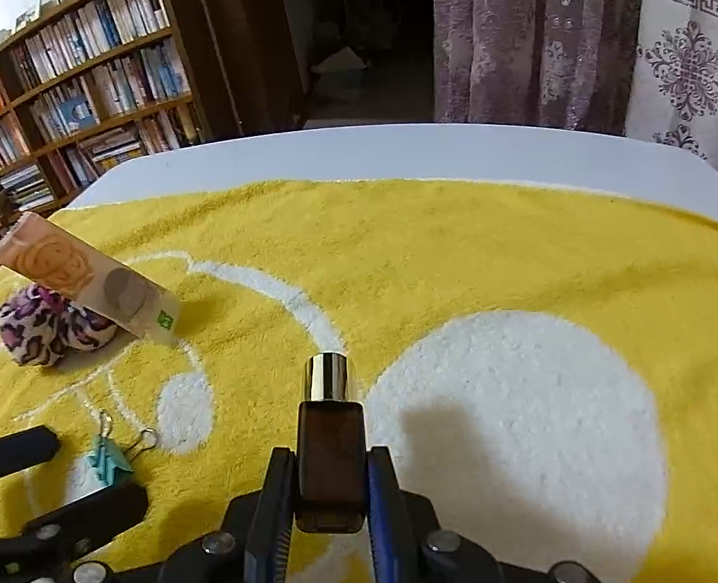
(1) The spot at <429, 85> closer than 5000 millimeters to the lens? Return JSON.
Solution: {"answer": true}
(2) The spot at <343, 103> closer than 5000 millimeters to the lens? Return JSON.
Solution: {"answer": true}
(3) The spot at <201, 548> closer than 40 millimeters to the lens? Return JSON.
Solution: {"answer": false}
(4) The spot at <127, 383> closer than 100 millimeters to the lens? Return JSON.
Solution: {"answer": false}
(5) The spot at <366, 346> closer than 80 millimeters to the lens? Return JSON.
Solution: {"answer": false}
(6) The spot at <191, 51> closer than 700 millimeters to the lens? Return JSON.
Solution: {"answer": false}
